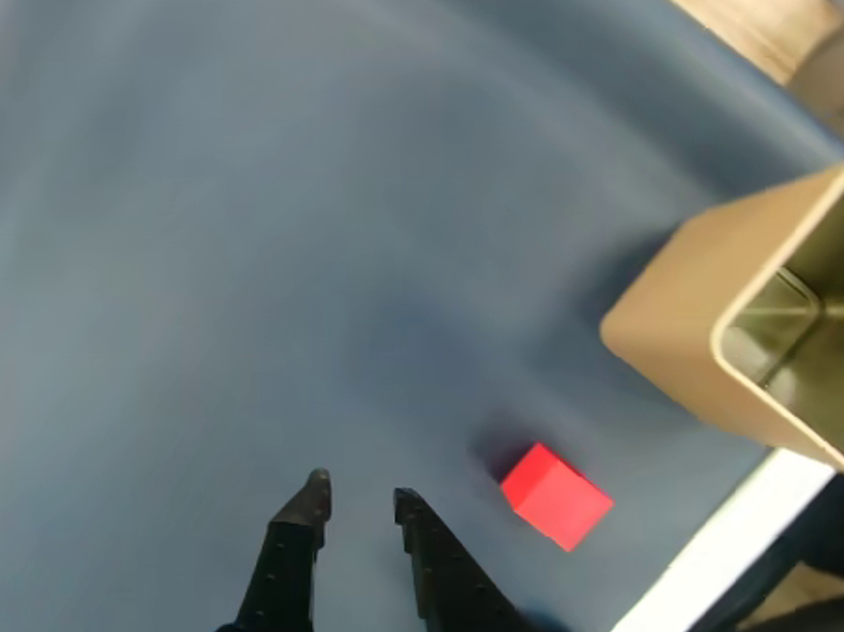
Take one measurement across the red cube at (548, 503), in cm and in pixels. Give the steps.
True size ≈ 3.1 cm
Edge pixels: (531, 524), (575, 471)
Apparent size = sqrt((575 - 531)^2 + (524 - 471)^2) = 69 px
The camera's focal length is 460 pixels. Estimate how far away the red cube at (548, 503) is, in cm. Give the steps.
Distance from the camera = focal length * true size / apparent size = 460 * 3.1 / 69 = 20.7 cm
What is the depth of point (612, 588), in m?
0.241
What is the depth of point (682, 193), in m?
0.213
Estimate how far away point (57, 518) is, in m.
0.267
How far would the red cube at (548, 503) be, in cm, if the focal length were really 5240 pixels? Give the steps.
Distance from the camera = focal length * true size / apparent size = 5240 * 3.1 / 69 = 235.4 cm
